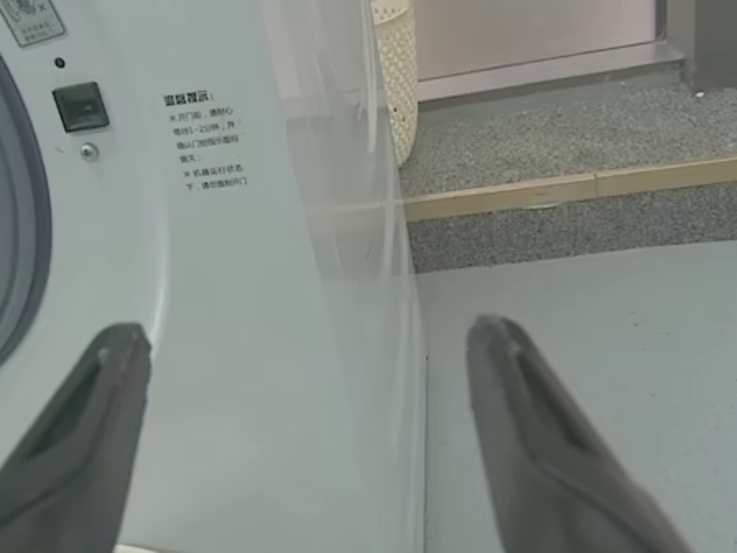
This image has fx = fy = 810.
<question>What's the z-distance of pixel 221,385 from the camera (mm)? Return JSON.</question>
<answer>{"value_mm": 444}</answer>
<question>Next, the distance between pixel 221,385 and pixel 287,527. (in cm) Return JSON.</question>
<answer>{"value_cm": 11.1}</answer>
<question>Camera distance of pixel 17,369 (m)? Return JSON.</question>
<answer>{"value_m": 0.477}</answer>
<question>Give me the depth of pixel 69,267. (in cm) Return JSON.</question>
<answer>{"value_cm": 43.2}</answer>
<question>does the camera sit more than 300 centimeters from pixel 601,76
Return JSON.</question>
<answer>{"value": false}</answer>
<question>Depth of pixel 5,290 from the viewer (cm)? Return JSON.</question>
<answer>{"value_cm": 43.9}</answer>
